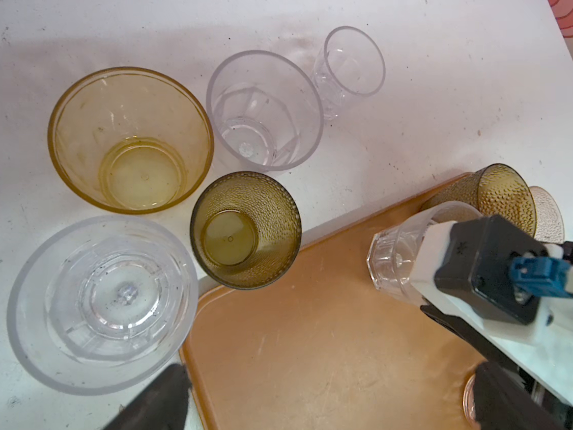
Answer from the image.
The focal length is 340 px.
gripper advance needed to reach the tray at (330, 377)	6 inches
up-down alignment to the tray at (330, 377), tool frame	7 inches down
